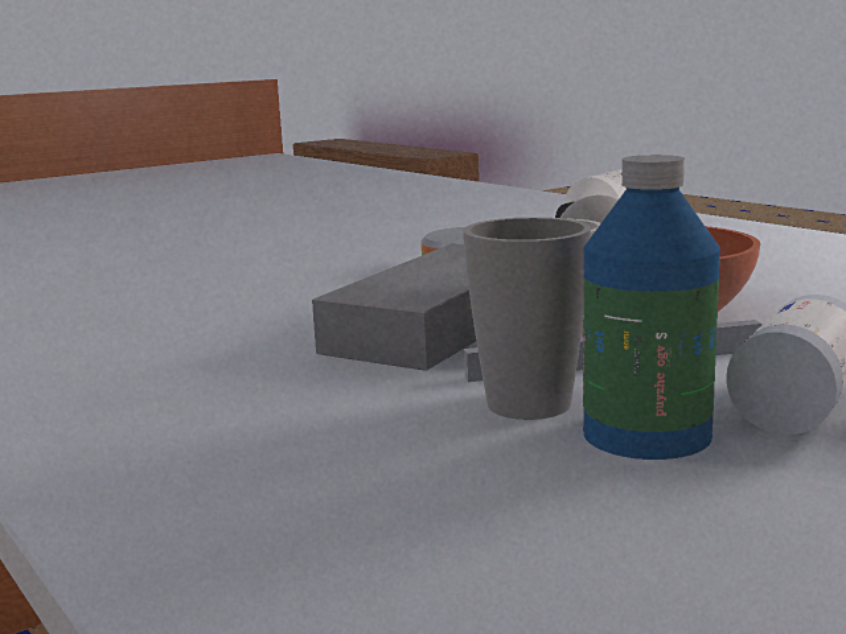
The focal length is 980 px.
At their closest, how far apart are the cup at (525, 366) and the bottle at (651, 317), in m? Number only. 0.008
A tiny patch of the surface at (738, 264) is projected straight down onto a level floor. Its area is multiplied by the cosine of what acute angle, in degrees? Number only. 82
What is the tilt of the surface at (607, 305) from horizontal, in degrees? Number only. 90
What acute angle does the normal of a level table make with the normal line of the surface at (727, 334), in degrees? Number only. 89
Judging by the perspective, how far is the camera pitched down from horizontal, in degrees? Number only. 16
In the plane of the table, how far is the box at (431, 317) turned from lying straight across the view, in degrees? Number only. 59
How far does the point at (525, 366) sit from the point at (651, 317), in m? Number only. 0.088
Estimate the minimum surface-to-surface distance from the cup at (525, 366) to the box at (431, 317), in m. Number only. 0.059
